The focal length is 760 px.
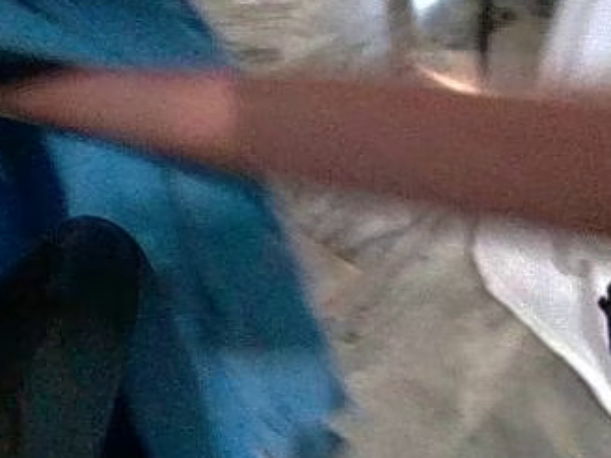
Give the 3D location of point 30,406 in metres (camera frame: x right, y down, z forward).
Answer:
(-0.025, 0.016, 0.068)

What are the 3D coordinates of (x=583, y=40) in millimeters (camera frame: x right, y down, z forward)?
(274, -185, 732)

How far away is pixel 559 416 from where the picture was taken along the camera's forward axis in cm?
94.4

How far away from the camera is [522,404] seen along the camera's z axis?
0.962m

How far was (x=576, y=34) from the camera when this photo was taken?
0.739m

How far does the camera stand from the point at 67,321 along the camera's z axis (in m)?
0.077

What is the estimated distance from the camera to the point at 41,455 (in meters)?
0.070

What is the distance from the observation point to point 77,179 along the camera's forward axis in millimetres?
119

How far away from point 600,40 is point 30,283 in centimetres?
73.5

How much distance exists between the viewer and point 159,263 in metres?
0.115

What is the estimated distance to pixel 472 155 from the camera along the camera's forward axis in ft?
0.222

